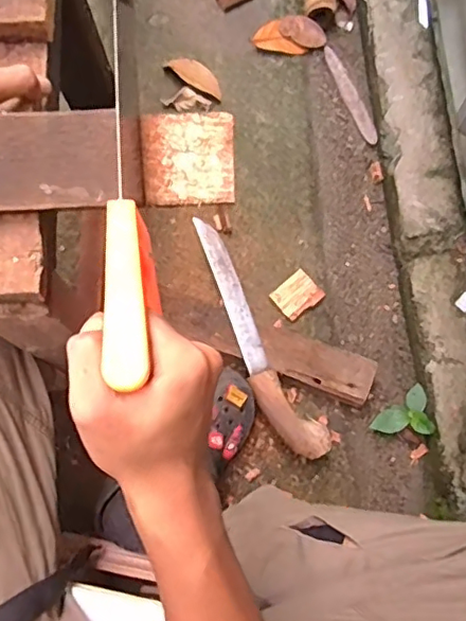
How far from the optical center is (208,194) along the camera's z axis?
40.6cm

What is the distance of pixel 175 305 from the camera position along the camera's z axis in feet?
2.63

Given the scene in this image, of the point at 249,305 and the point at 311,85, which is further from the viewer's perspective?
the point at 311,85

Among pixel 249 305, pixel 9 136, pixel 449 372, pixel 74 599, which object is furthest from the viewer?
pixel 249 305

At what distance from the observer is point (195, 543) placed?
1.057 feet

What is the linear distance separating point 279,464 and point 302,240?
327 millimetres

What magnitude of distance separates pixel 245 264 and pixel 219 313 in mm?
101

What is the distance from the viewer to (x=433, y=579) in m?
0.48

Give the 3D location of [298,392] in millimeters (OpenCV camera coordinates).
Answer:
(90, 114, 807)

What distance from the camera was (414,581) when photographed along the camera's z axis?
0.49 m

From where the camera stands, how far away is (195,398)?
317 millimetres

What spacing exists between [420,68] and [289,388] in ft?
1.68

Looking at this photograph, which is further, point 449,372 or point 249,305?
point 249,305

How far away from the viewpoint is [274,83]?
95.2 centimetres

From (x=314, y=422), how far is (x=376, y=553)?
0.22m

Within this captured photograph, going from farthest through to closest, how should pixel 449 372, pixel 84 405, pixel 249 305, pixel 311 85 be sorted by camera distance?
1. pixel 311 85
2. pixel 249 305
3. pixel 449 372
4. pixel 84 405

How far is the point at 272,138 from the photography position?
3.025ft

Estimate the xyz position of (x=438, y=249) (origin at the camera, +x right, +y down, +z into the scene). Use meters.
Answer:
(0.285, -0.084, 0.813)

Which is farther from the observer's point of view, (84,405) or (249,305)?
(249,305)

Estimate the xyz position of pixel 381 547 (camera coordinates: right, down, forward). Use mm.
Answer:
(144, 228, 552)

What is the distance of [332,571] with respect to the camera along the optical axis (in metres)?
0.54

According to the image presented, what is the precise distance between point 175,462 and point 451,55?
74.9cm

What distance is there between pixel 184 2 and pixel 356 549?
878 millimetres
